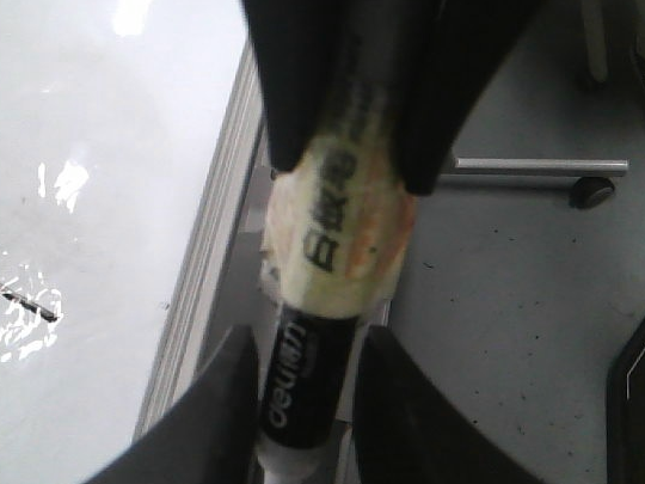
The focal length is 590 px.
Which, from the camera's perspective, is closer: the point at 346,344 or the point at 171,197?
the point at 346,344

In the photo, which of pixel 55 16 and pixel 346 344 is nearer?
pixel 346 344

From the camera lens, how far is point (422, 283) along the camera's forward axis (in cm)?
109.4

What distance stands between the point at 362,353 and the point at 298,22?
58 millimetres

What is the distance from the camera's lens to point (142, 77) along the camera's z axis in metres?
0.263

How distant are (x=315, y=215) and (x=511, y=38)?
41 mm

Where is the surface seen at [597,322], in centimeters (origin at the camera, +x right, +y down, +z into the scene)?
(44.0, 12.6, 97.3)

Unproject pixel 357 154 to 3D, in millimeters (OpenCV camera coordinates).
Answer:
(5, -14, 91)

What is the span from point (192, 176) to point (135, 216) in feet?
0.108

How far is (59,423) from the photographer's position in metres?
0.228

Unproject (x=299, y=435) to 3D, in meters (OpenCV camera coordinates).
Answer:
(-0.004, 0.036, 0.115)

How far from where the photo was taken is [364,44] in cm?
8.3

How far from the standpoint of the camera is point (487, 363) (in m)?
1.007

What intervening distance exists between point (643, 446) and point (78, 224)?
801mm

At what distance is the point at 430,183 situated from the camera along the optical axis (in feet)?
0.308

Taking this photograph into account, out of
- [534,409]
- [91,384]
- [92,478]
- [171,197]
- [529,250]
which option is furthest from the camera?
[529,250]

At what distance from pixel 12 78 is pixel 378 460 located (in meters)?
0.218

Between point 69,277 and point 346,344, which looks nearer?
point 346,344

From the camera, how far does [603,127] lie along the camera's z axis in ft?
3.498

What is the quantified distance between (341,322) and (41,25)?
0.212 m

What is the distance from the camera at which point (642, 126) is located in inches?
41.19

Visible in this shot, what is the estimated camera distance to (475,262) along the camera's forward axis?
1071 millimetres

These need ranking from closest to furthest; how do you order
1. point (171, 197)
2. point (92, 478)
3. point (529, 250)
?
point (92, 478) < point (171, 197) < point (529, 250)
